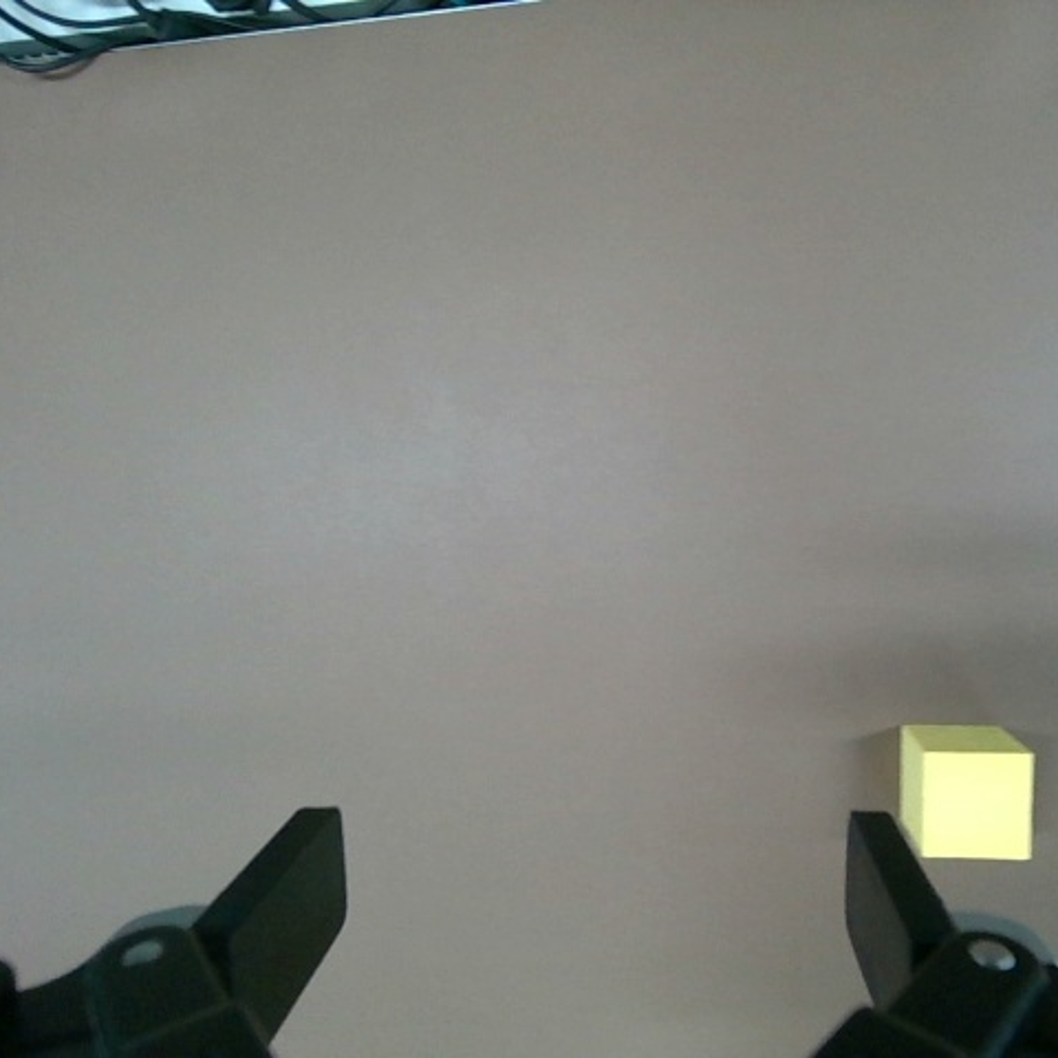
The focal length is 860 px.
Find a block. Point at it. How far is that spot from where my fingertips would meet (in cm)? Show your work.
Where the fingertips would meet: pixel (594, 861), depth ≈ 16.4 cm
Block: pixel (966, 776), depth ≈ 48.7 cm
Ahead = object depth − fingertip depth = 48.7 − 16.4 = 32.3 cm
Right of the fingertips ≈ 19.2 cm
Down from the fingertips ≈ 7.4 cm
Distance = √(ahead² + right² + down²) = √(32.3² + 19.2² + 7.4²) = 38.3 cm
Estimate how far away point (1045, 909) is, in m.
0.55
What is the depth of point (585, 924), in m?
0.57
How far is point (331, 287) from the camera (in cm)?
56.9
